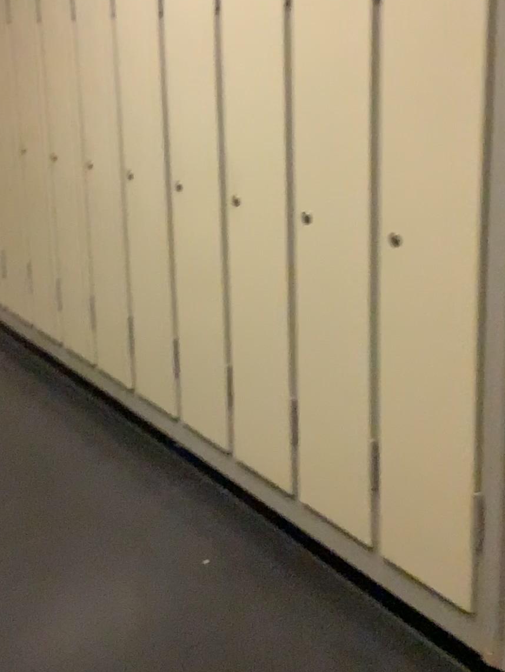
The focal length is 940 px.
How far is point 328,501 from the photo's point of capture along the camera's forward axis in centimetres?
247

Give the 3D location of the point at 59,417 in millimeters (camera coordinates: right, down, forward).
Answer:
(-726, 306, 3564)

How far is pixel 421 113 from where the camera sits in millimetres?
1906

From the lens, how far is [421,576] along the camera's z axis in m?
2.22

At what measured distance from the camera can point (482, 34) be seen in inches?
68.3

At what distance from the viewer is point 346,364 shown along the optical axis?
2292 mm

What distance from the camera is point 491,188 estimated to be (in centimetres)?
180

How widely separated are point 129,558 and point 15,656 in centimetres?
46

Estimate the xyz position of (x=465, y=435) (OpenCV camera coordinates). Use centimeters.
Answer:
(44, 21, 200)

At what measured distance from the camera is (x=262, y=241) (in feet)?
8.14

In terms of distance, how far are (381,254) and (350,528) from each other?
2.39ft

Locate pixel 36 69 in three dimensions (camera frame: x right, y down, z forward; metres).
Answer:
(-0.85, -1.04, 3.59)

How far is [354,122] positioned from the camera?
2090 millimetres

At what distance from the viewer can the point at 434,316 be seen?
2005 millimetres

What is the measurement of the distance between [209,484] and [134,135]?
3.77ft

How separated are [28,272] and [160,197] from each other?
4.38 ft
